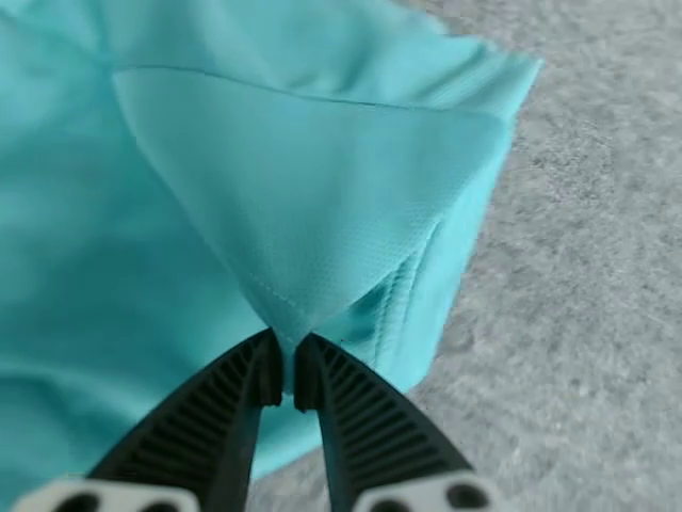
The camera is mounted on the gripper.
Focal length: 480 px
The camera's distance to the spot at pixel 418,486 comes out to 7.5 centimeters.
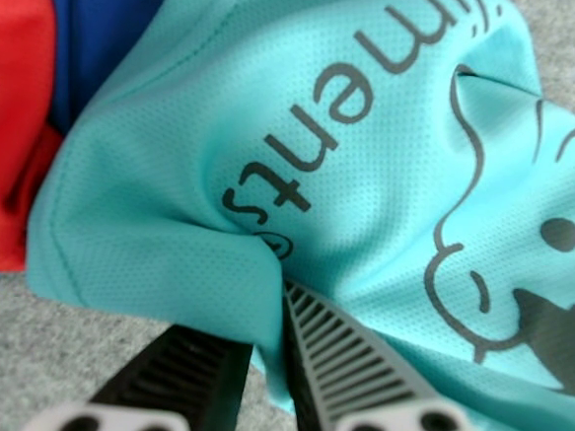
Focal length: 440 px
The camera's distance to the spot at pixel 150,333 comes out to 12.8 centimeters.
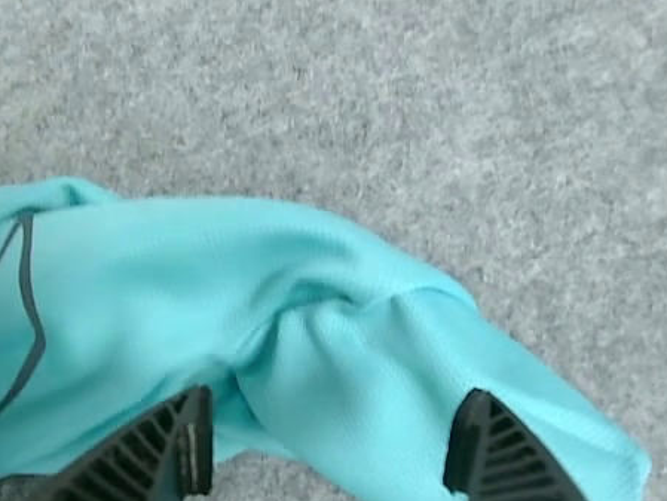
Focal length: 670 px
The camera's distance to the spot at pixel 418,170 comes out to 21.6 centimeters.
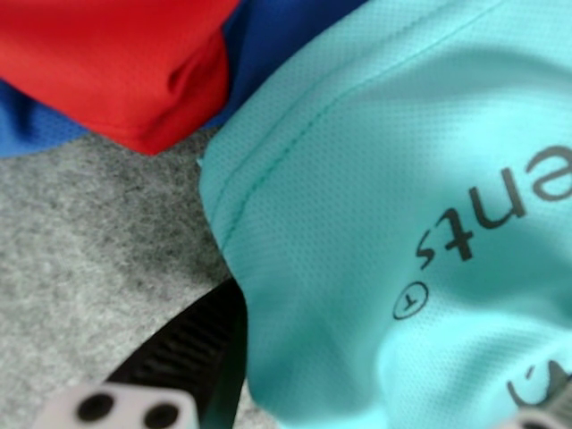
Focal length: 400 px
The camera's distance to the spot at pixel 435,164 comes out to 8.9 centimeters.
